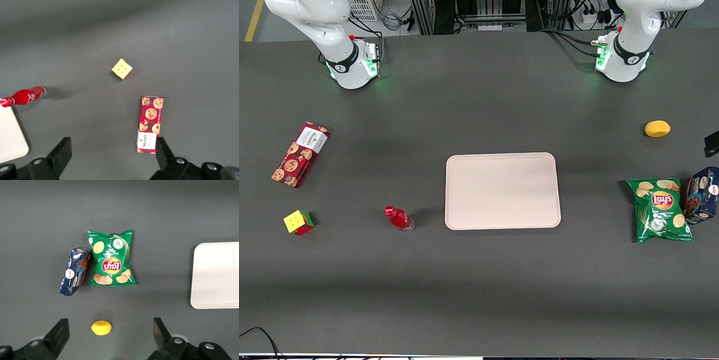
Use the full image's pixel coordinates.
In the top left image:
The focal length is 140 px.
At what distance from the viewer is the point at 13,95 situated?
18.02 inches

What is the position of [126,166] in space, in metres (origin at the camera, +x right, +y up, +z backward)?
(0.024, -0.351, -0.660)

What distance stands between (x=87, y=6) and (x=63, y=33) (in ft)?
0.468

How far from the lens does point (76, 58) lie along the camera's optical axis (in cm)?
58.6

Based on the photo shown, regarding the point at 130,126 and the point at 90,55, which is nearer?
the point at 90,55

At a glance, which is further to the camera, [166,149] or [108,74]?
[108,74]

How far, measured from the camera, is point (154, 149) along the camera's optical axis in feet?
1.999

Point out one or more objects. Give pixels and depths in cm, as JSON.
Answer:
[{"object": "pale pinkish tray", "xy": [11, 139], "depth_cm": 62.2}, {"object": "red cookie box", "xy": [150, 125], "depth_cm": 59.6}, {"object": "coke bottle", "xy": [24, 96], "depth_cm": 47.7}, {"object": "colour cube", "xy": [122, 68], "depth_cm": 54.5}]

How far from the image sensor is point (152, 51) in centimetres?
59.3

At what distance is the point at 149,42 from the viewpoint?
1.929ft

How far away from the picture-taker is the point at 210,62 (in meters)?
0.607

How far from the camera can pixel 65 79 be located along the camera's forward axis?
59.7 centimetres

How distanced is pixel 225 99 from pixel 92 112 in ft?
1.936

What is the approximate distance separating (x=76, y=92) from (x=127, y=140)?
1.011ft

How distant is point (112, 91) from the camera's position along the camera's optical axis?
0.610 m

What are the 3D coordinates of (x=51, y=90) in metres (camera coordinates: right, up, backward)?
(-0.293, -0.003, -0.601)

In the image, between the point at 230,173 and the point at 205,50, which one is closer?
the point at 230,173

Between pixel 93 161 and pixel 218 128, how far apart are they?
590 millimetres
